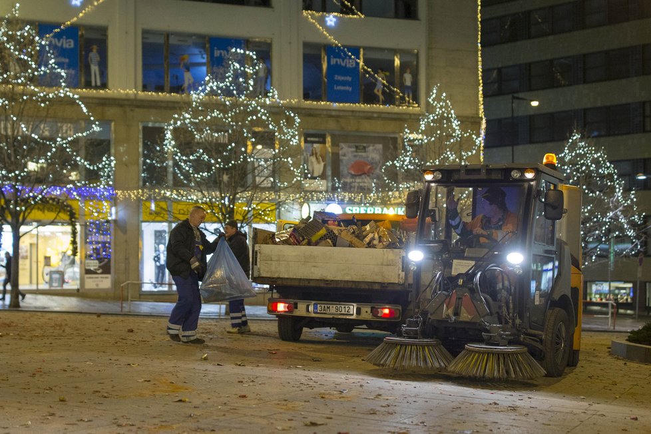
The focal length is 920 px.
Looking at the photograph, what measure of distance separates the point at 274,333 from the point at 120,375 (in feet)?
25.0

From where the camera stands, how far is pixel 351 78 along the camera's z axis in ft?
114

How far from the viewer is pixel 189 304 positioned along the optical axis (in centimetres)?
1325

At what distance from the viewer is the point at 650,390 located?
35.3 feet

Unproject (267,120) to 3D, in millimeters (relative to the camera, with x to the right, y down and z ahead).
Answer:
(-1927, -3241, 30719)

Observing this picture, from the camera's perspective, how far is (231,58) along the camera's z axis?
31406mm

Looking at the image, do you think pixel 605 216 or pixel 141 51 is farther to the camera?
pixel 605 216

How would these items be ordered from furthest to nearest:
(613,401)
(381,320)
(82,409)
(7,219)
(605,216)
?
(605,216) → (7,219) → (381,320) → (613,401) → (82,409)

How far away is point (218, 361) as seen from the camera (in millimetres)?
11289

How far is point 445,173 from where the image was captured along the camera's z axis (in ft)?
37.8

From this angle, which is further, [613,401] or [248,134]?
[248,134]

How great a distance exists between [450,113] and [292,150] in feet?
21.2

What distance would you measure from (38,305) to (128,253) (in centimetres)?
613

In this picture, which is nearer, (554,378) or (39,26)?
(554,378)

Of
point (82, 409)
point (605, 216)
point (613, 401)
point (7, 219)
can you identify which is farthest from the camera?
point (605, 216)

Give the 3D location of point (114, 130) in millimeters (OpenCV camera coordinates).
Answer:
(-7351, -3008, 32031)

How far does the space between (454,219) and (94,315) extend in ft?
42.9

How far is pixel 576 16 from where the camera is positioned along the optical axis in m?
51.3

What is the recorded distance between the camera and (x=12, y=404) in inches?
297

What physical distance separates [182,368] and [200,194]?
2070cm

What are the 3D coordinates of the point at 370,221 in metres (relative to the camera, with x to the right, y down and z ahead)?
(0.75, 0.08, 15.25)

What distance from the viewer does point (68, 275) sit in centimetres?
3198

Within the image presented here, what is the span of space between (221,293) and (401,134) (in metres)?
21.6
